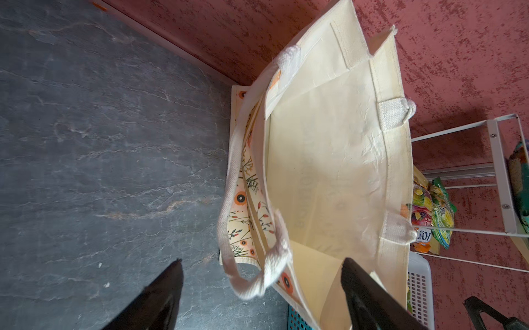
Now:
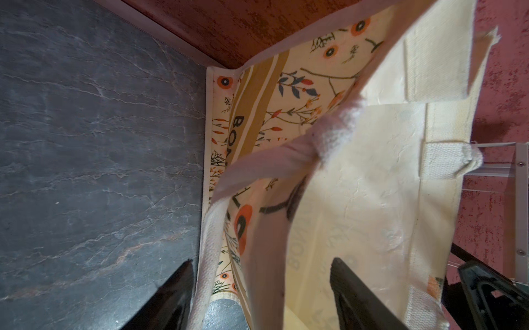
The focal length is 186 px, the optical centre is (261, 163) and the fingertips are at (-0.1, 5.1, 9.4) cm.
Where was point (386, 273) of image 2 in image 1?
[368, 208]
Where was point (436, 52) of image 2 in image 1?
[349, 36]
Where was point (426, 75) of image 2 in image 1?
[350, 49]
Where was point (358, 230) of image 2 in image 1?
[347, 185]
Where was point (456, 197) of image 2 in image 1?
[408, 138]
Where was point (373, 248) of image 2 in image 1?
[359, 194]
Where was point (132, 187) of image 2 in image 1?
[181, 159]
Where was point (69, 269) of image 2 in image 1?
[138, 207]
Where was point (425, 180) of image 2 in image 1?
[385, 131]
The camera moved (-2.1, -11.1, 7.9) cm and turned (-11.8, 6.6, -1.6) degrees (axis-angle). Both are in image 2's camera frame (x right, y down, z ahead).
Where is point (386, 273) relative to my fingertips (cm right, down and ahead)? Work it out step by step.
Match in image 1: (368, 208)
Lens distortion: small
Corrected for the turn = (368, 208) rotated by (11.8, -6.6, 1.6) degrees = (338, 170)
Parallax in y = 170 - 273 = -103 px
Pixels from centre = 170 - 163 = 7 px
Depth = (focal length * move down - pixels from centre * move ahead) / parallax = (186 * (-11.1) - 7 * 7.9) / (-103) = (-2064.6 - 55.3) / (-103) = -2119.9 / (-103) = 20.6 cm
Right of the camera: about 13.8 cm
Down from the camera: about 11.4 cm
Offset = (right, down, depth) - fingertips = (13.8, 11.4, 20.6) - (-0.1, 5.1, 9.4) = (13.9, 6.3, 11.2) cm
Would the fingertips close on that exact spot? no
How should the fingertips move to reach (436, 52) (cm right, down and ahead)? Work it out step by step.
Match in image 1: (349, 36)
Lens distortion: small
Corrected for the turn = (349, 36) rotated by (11.8, -6.6, 1.6) degrees = (342, -18)
Parallax in x = 342 - 436 = -94 px
Pixels from centre = 342 - 261 = 81 px
Depth = (focal length * move right - pixels from centre * move ahead) / parallax = (186 * (-2.1) - 81 * 7.9) / (-94) = (-390.6 - 639.9) / (-94) = -1030.5 / (-94) = 11.0 cm
Right of the camera: about 10.4 cm
Down from the camera: about -6.2 cm
Offset = (right, down, depth) - fingertips = (10.4, -6.2, 11.0) - (-0.1, 5.1, 9.4) = (10.5, -11.3, 1.6) cm
Would the fingertips close on that exact spot? no
